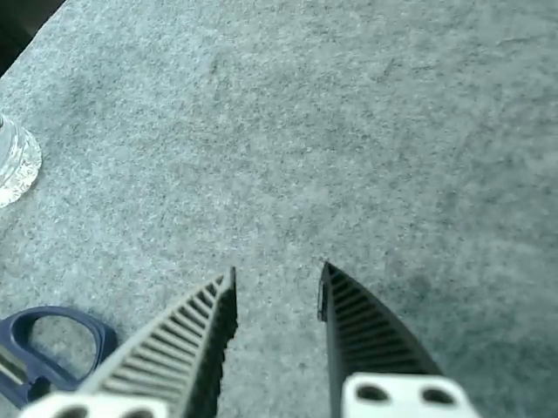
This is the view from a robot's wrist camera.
Tell me the distance between the camera and the surface at <520, 325>. In cm, please. Return JSON.

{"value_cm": 14.8}

Tell me the distance between the camera and the blue handle at <52, 334>. In cm, please. Return JSON.

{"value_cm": 21.0}

Tell me the distance between the camera and the surface at <39, 209>. In cm, please. Return JSON.

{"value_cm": 25.2}

Tell me the distance between the camera and the surface at <495, 196>. In cm, please. Return JSON.

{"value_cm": 16.7}

Tell me the distance between the camera and the surface at <25, 188>. In cm, please. Return JSON.

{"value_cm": 26.4}

Tell me the distance between the camera and the surface at <235, 369>. In cm, please. Return JSON.

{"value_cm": 17.4}

Can you tell if the surface at <110, 169> is more than 60 cm away from the camera? Return JSON.

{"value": false}

how far is it the blue handle at <52, 334> to the surface at <110, 169>
In cm, please. Return JSON.

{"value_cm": 9.8}

